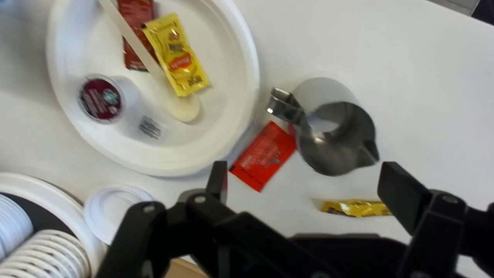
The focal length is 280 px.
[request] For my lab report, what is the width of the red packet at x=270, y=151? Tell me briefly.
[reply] It measures about 4.6 centimetres.
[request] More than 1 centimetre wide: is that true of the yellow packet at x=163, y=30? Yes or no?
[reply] yes
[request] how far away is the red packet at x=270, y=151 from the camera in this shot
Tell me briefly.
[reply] Somewhere near 33.9 centimetres.
